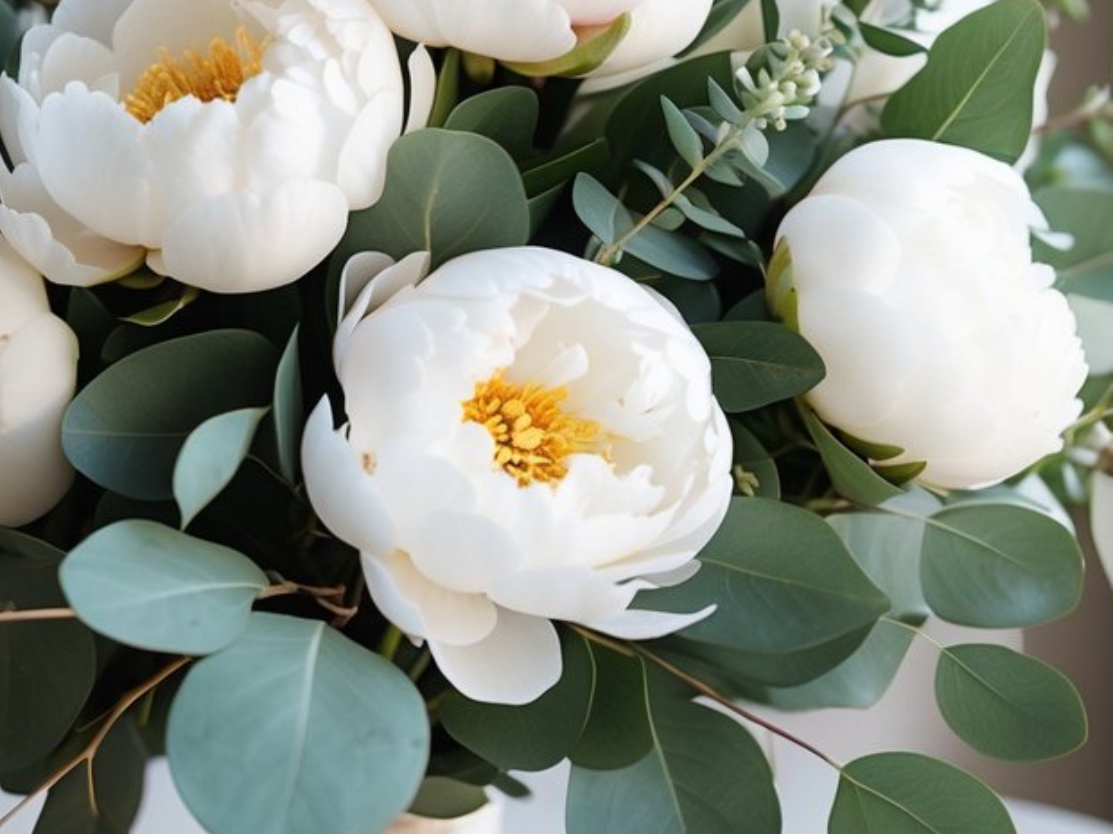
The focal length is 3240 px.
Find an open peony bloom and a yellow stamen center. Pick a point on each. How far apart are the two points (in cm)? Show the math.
Open peony bloom: pixel (519, 456), depth: about 73.5 cm
Yellow stamen center: pixel (532, 429), depth: about 73.7 cm
Difference across the image: about 0.7 cm
Depth difference = 73.7 - 73.5 = 0.2 cm
Straight-line distance = sqrt(difference across the image^2 + depth difference^2) = sqrt(0.7^2 + 0.2^2) = 0.7 cm
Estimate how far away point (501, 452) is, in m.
0.735
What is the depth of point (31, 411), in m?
0.756
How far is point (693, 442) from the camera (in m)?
0.727
